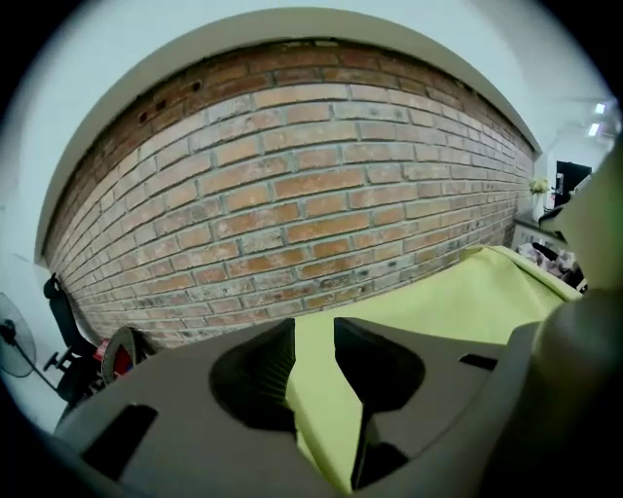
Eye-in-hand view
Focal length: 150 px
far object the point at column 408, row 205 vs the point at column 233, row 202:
point at column 408, row 205
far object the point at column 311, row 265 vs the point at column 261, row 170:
point at column 311, row 265
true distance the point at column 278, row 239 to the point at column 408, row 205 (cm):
39
